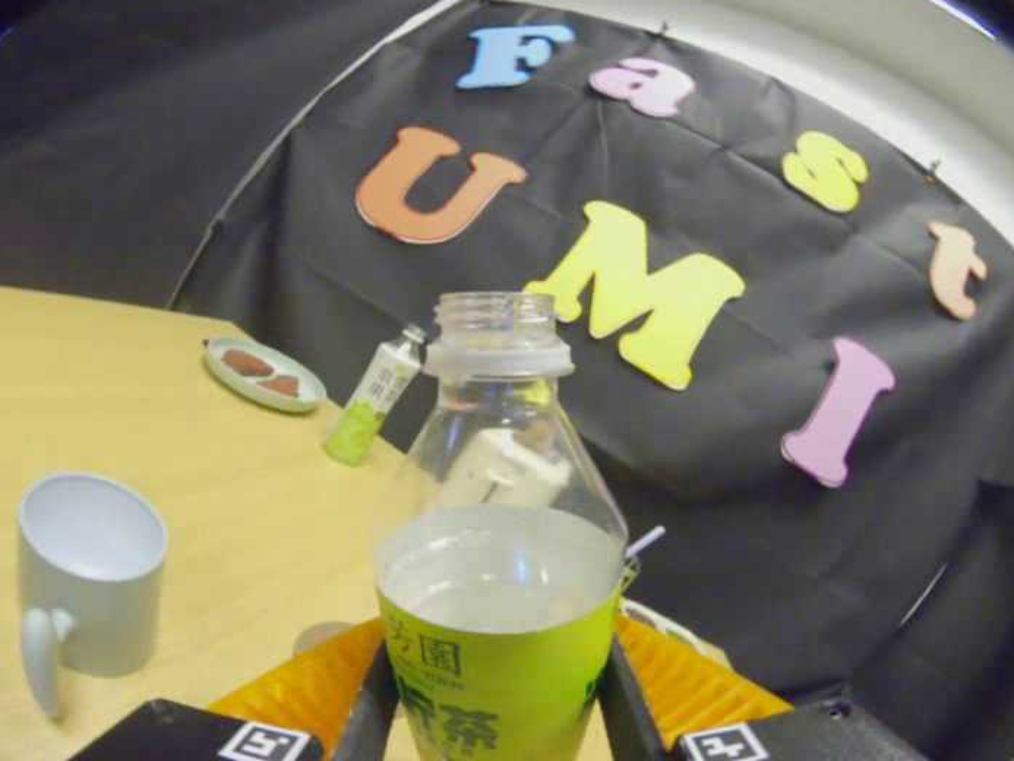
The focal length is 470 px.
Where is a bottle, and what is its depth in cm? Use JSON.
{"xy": [499, 529], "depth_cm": 9.8}
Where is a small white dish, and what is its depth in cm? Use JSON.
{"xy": [246, 387], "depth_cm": 58.1}
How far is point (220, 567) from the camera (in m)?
0.28
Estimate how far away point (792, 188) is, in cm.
66.6
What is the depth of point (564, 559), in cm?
9.8
